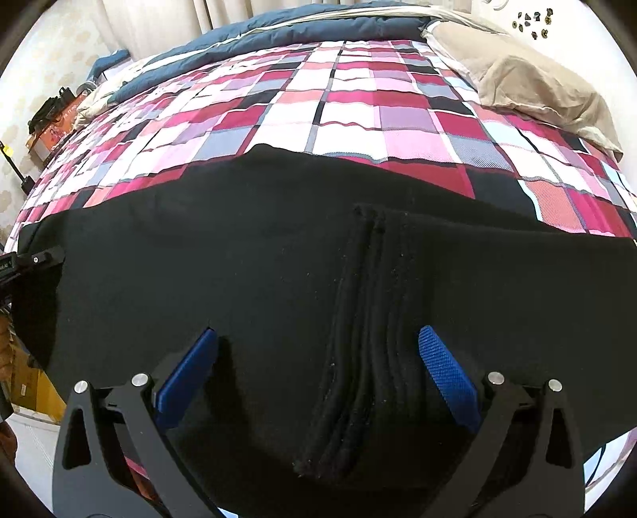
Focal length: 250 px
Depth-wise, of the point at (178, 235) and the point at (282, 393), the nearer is the point at (282, 393).
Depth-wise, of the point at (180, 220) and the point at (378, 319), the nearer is the point at (378, 319).
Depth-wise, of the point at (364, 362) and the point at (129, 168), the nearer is the point at (364, 362).
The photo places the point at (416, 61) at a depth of 36.1 cm.
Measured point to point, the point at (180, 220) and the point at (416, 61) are 53.2 cm apart.
